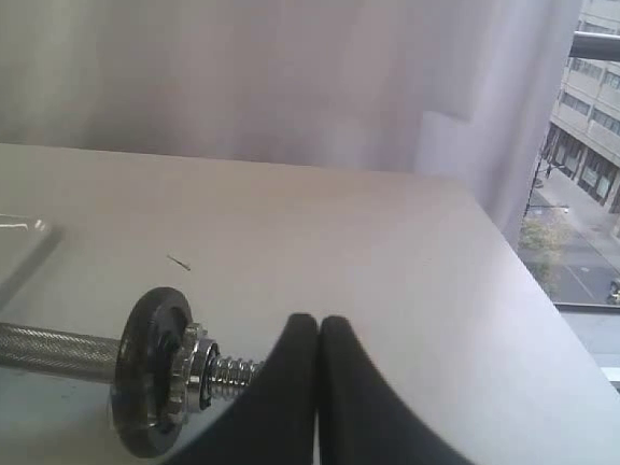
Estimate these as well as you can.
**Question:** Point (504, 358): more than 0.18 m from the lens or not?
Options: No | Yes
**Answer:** Yes

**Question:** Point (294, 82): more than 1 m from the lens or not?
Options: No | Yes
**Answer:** No

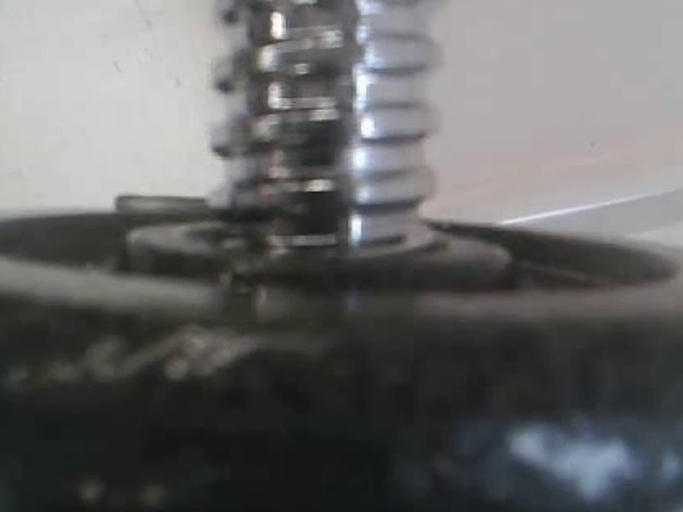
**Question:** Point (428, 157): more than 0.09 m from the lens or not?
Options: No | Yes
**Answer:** Yes

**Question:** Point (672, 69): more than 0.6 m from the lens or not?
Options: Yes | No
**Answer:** No

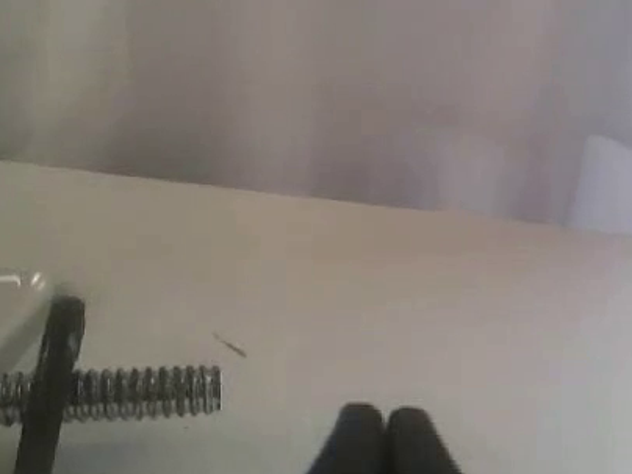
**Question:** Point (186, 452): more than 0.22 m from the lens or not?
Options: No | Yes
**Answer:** Yes

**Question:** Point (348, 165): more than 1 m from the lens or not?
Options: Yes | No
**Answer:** No

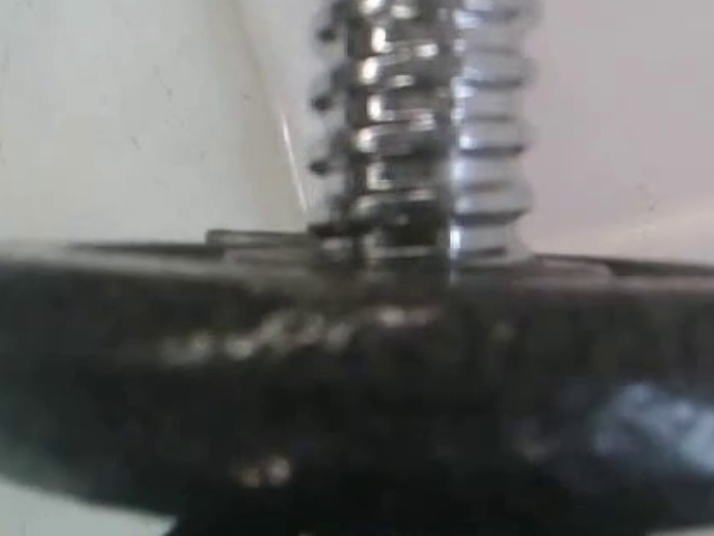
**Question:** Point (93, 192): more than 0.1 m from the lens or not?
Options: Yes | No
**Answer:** Yes

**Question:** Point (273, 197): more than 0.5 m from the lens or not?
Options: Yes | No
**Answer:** No

